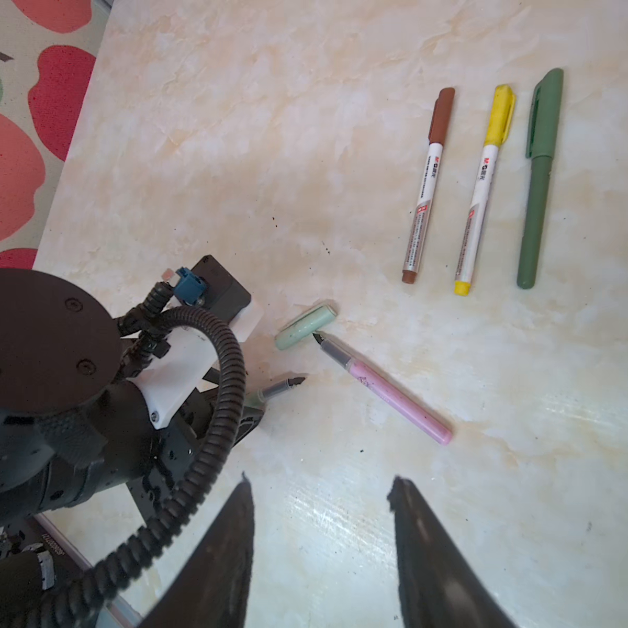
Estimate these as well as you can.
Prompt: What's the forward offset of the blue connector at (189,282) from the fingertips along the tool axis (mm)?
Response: 129 millimetres

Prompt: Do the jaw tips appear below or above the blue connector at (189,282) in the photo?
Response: below

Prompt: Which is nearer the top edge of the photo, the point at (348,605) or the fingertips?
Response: the fingertips

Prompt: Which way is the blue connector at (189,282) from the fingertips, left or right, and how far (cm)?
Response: 7.6 centimetres to the left

